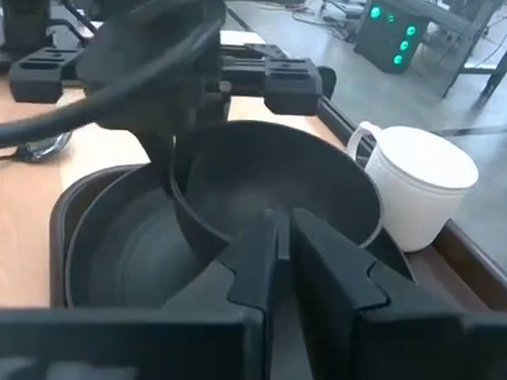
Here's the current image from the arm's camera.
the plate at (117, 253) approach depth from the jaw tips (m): 0.154
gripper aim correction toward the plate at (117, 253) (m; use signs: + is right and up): (-0.103, -0.106)
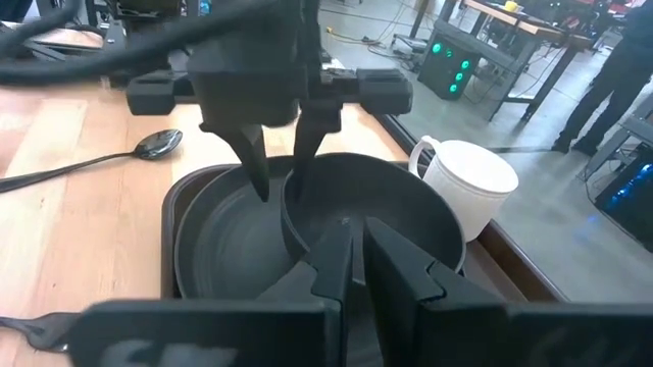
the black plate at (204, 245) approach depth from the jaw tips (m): 0.142
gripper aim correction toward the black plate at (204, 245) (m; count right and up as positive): (-0.112, -0.090)
